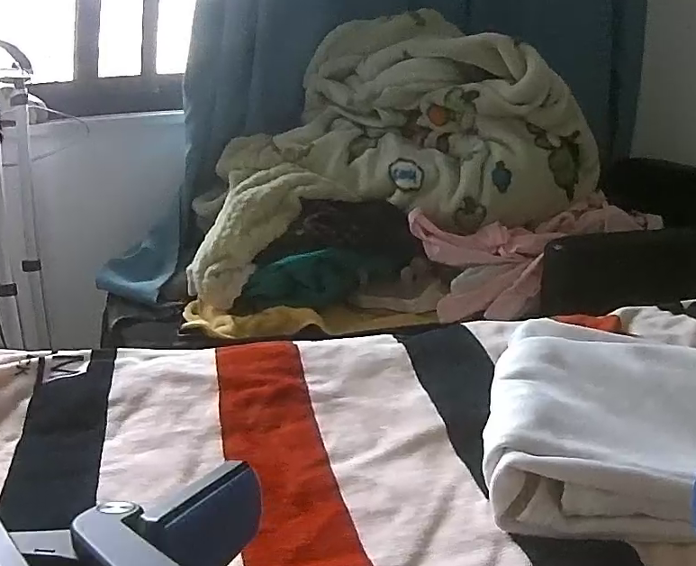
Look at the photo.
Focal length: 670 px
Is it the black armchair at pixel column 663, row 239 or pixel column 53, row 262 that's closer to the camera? The black armchair at pixel column 663, row 239 is closest.
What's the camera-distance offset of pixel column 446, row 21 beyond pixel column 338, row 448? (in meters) Estimated 1.07 meters.
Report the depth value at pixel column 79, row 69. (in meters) Pixel column 79, row 69 sits about 1.74 meters away.
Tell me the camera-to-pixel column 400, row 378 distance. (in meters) About 0.72 meters from the camera.
